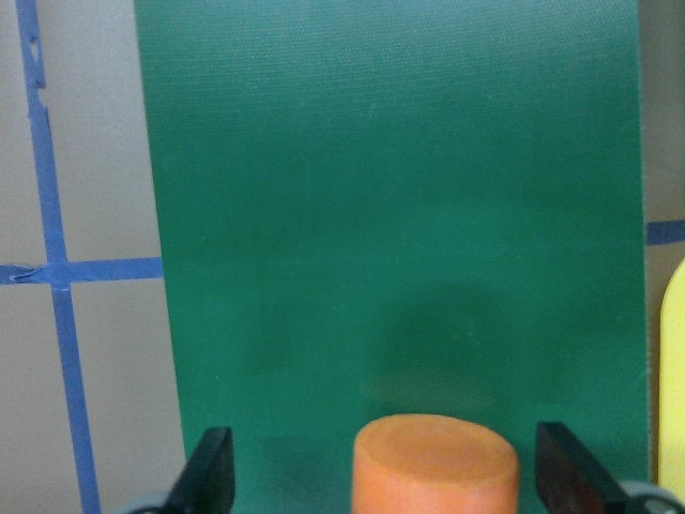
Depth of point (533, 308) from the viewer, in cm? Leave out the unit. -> 15.1
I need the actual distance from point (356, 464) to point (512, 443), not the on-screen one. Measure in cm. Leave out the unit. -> 5.1
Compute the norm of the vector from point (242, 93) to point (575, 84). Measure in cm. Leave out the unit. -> 9.8
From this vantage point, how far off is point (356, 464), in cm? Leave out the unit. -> 14.3
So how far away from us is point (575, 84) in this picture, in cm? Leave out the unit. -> 14.3
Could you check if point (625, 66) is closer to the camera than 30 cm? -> yes
